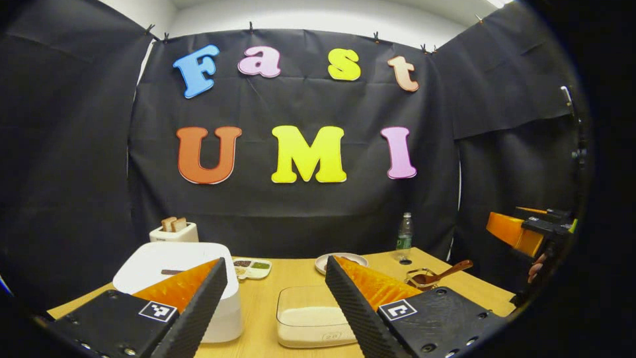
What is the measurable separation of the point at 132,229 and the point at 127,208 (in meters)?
0.122

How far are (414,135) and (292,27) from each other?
1017mm

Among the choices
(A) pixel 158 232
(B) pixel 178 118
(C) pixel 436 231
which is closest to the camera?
(A) pixel 158 232

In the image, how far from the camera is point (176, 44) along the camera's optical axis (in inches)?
30.65

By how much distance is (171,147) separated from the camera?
78.9 centimetres

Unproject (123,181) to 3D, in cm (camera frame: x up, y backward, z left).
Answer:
(-3.0, -65.8, 87.1)

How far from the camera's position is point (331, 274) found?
0.136 m

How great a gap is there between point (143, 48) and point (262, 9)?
840mm

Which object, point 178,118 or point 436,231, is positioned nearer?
point 178,118

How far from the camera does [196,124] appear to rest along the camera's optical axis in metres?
0.826

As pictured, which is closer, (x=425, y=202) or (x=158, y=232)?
(x=158, y=232)

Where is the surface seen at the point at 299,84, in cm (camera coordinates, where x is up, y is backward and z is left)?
(52.9, -94.5, 7.5)

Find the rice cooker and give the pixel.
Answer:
(176, 266)

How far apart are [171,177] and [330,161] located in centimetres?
74.0

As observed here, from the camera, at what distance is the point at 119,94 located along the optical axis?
57.7cm

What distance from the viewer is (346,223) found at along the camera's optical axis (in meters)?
0.961

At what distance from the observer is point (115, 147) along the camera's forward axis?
1.976 ft

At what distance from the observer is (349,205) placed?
3.155ft
